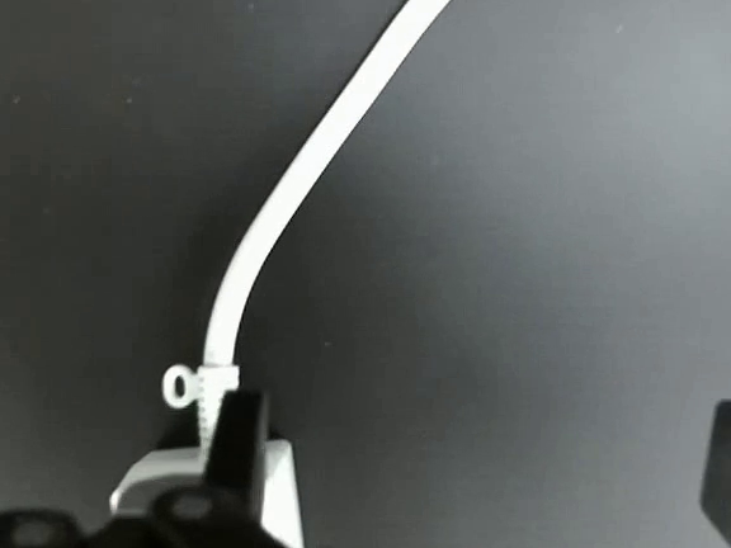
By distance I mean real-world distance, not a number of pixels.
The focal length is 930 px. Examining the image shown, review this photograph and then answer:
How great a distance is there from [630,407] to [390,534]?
8.6 centimetres

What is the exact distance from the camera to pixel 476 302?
0.947 feet

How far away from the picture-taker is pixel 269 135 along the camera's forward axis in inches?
11.23

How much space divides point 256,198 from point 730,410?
16.7 cm

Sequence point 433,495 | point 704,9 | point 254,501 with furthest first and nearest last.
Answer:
1. point 433,495
2. point 704,9
3. point 254,501

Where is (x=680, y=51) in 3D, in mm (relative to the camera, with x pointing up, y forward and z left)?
(64, 277, -90)

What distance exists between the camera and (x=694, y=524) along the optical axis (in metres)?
0.294

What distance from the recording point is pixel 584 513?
0.967 feet

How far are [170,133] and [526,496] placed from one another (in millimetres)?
159

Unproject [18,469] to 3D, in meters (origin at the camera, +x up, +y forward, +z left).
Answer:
(-0.066, 0.303, 0.116)

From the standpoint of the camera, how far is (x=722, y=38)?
277 mm

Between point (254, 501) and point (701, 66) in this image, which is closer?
point (254, 501)

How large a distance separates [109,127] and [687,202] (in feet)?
0.577

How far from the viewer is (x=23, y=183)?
29.2 centimetres

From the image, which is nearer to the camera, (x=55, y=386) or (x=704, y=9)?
(x=704, y=9)

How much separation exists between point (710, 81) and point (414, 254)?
0.098 metres

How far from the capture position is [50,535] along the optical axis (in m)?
0.106

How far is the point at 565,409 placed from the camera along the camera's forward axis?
0.955 feet

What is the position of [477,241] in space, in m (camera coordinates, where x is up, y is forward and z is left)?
(0.010, 0.287, -0.034)

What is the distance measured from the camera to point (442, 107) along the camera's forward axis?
0.927 ft

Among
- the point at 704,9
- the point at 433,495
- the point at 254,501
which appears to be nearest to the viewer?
the point at 254,501

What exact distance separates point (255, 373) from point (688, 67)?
0.158m

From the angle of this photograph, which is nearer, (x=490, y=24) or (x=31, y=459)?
(x=490, y=24)
